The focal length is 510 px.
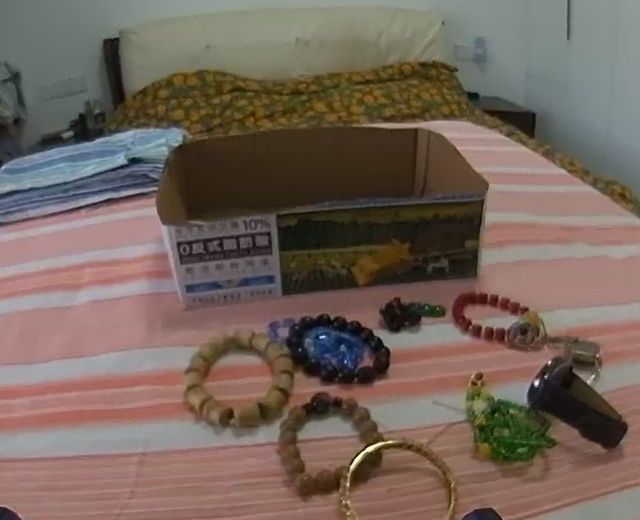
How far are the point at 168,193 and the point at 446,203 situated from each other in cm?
27.0

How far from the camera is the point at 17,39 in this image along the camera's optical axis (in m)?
2.191

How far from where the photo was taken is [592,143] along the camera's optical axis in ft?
8.089

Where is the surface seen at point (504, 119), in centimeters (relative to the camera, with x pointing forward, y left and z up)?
(266.9, -103.0, 80.9)

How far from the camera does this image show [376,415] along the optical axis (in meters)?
0.319

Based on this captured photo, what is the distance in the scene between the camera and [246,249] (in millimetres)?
417

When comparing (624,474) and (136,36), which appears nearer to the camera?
(624,474)

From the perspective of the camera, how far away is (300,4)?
97.23 inches

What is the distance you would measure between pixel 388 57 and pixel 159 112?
1195mm

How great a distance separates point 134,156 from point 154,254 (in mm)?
230

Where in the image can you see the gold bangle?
(398, 497)

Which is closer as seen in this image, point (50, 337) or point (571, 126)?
point (50, 337)

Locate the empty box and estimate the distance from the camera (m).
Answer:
(320, 215), 0.413 m

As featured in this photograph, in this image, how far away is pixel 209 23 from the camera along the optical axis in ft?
7.596

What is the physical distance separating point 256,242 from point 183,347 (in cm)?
10.3

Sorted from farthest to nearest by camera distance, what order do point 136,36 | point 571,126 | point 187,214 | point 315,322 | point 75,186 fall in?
point 571,126 → point 136,36 → point 75,186 → point 187,214 → point 315,322

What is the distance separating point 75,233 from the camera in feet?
1.933

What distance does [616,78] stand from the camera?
2.184 m

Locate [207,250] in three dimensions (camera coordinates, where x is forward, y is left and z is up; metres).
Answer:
(0.411, 0.091, 0.009)
